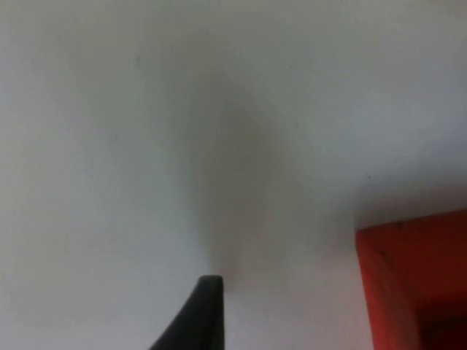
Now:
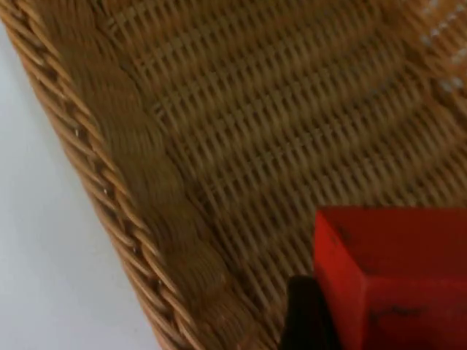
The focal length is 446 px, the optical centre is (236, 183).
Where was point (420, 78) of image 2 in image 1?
out of view
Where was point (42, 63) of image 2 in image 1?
out of view
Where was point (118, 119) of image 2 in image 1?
out of view
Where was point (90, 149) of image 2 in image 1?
out of view
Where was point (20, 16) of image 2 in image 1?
out of view
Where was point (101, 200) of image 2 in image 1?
out of view
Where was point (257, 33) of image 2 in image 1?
out of view
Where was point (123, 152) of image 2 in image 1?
out of view
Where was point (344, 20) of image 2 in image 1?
out of view
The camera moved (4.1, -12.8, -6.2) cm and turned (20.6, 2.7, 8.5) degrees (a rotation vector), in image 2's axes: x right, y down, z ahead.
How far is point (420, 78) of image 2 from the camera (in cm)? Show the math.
Match in image 1: out of view, so can't triangulate
Depth by eye ≈ 22.1 cm
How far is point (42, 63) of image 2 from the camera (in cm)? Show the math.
Match in image 1: out of view, so can't triangulate
Depth by eye ≈ 16.4 cm
